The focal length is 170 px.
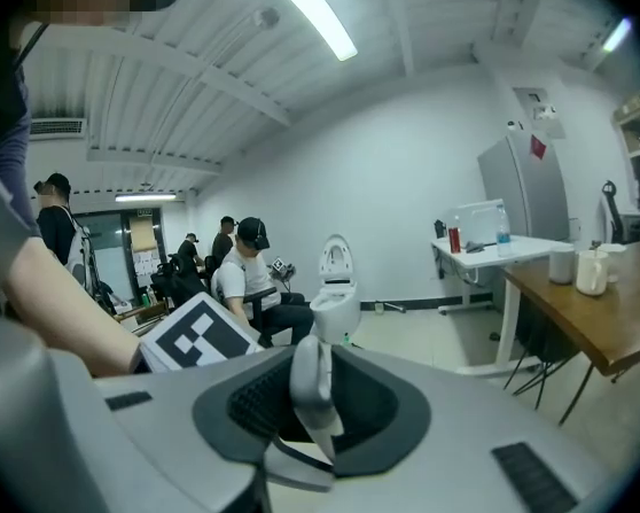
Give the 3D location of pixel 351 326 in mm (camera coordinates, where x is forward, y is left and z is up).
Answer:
(1616, -310, -686)

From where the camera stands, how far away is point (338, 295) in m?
1.75

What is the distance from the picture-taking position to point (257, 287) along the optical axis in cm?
112.7

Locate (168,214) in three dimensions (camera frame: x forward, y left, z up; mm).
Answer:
(3229, 3590, 1007)

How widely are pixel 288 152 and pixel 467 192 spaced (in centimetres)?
225.1

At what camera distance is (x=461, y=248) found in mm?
878

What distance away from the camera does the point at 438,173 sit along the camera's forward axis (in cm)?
144.8

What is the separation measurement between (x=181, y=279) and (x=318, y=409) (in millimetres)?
1235

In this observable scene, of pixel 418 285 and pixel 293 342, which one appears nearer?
pixel 293 342

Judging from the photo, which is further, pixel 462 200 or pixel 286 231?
pixel 286 231

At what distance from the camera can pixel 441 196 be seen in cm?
148.3

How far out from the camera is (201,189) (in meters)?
3.46

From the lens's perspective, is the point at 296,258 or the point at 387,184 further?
the point at 296,258

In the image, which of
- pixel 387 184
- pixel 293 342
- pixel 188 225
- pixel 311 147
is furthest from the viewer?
pixel 188 225

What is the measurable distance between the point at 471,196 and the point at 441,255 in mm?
667

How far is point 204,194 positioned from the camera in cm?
339.4

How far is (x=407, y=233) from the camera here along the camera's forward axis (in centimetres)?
170.6

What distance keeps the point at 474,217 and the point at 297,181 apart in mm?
2021

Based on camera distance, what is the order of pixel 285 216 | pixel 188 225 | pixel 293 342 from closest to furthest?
pixel 293 342 < pixel 285 216 < pixel 188 225

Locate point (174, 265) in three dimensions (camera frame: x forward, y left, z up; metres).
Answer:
(0.953, 0.971, -0.062)

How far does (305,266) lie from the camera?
7.822 feet

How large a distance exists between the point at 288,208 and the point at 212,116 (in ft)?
5.52

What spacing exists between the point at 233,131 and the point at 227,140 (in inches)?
10.22
